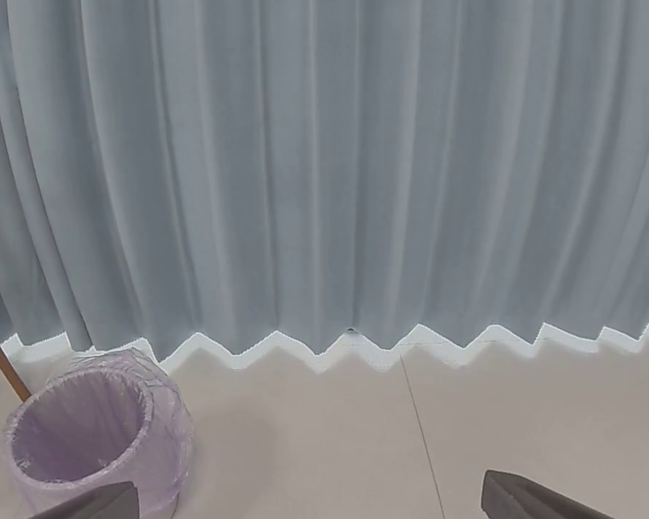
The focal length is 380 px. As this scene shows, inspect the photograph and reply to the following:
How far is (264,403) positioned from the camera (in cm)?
75.4

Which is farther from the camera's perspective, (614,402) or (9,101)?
(614,402)

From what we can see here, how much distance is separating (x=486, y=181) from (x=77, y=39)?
0.867m

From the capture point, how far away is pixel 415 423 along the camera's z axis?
0.697 meters

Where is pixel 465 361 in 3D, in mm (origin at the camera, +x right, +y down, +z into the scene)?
(340, 240, 854)

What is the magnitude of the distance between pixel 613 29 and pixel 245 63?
698 mm

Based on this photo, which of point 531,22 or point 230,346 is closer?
point 531,22

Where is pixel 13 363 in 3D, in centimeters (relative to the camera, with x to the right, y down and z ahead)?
(-87.7, 27.2, 83.7)

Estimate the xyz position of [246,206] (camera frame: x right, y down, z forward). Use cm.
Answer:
(-15.9, -11.1, 76.9)

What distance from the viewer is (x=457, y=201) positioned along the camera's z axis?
0.761 metres

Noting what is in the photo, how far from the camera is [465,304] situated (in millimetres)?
852

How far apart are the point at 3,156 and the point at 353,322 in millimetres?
930

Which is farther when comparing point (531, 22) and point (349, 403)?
point (349, 403)

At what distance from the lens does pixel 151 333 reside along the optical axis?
0.828 m

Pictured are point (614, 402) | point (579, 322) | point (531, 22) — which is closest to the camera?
point (531, 22)

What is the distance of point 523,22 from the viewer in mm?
550

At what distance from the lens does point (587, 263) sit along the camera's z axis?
2.577 ft

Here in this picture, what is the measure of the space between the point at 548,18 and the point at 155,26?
72.1 cm

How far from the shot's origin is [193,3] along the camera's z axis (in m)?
0.554

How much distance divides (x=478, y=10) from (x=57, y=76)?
31.56 inches

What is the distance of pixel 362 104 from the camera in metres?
0.690

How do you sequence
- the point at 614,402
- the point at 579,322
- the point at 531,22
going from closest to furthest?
the point at 531,22 < the point at 614,402 < the point at 579,322

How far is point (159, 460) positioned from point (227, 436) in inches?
10.07
